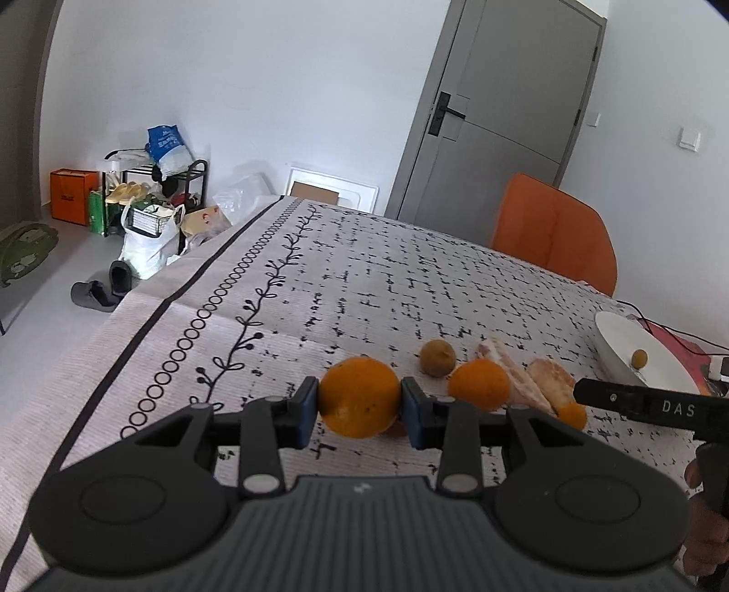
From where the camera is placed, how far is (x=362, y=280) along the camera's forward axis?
13.10 inches

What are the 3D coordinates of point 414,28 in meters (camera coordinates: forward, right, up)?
(1.231, 0.257, 1.345)

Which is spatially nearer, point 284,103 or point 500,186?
point 284,103

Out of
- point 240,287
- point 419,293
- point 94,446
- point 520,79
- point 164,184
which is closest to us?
point 94,446

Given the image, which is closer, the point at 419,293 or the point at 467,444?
the point at 467,444

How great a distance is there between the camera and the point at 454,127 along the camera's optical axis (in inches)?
58.48

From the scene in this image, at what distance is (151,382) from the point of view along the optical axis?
16.5cm

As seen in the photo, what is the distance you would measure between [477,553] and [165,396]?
0.576 feet

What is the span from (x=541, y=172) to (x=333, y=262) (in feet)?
5.615

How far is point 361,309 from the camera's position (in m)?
0.282

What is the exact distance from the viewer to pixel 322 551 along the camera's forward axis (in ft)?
0.138

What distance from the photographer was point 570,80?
1.271 m

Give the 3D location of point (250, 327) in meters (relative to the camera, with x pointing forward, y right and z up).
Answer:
(0.229, -0.078, -0.016)

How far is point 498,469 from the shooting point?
17.9 centimetres

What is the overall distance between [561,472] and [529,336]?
0.303 m

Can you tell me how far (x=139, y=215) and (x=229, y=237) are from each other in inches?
54.24

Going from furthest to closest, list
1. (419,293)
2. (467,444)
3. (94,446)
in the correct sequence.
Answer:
(419,293) > (94,446) > (467,444)

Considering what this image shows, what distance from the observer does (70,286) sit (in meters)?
1.172

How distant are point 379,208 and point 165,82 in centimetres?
145.3

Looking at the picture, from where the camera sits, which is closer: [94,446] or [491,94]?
[94,446]

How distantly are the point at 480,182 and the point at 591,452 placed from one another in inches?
70.59

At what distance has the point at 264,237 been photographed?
0.361 metres

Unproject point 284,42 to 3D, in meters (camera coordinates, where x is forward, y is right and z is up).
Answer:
(1.287, -0.384, 1.307)
